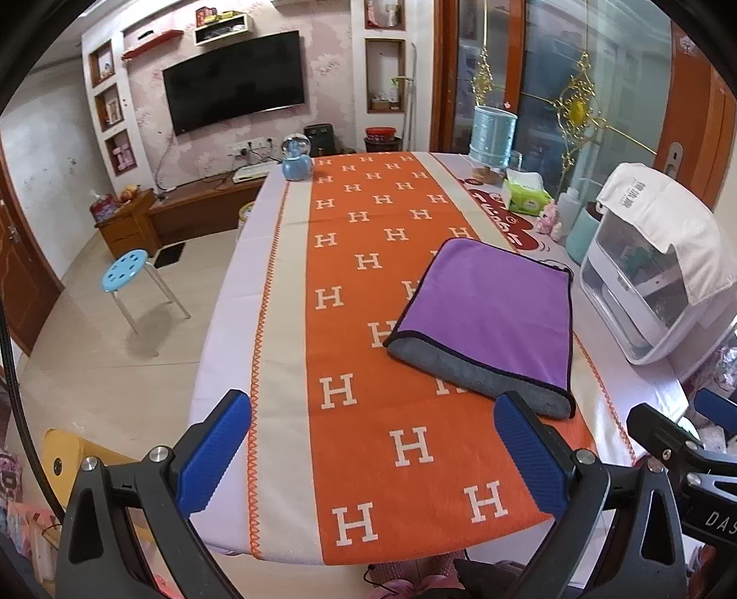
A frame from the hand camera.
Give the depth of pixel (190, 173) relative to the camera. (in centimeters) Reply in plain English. Estimated at 201 centimetres.
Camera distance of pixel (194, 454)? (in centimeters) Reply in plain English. Approximately 7 centimetres.
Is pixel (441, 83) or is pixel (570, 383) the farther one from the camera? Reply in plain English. Pixel (441, 83), I'd say.
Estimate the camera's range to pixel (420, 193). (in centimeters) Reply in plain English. Roughly 77 centimetres from the viewpoint.
